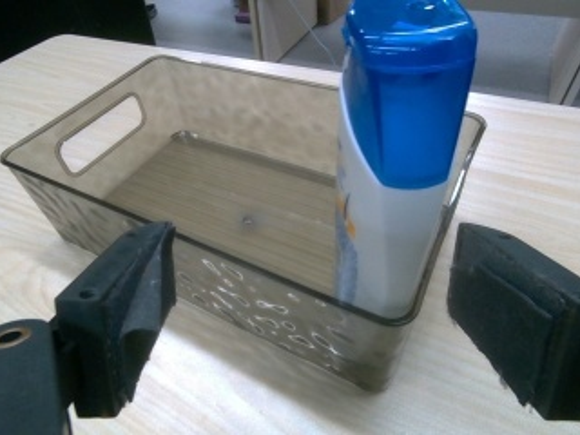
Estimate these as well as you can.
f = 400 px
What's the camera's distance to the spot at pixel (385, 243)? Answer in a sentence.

Its depth is about 127 mm.

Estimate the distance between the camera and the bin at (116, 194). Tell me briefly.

About 321 mm.

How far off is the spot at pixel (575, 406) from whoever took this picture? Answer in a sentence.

The camera is 71 mm from the spot at pixel (575, 406).

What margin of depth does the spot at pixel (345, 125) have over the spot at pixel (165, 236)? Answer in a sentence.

I'd say 32 mm.

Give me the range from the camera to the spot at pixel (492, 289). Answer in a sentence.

I'd estimate 83 mm.

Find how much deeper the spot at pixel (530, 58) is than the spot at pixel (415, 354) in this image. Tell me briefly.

Just about 1411 mm.

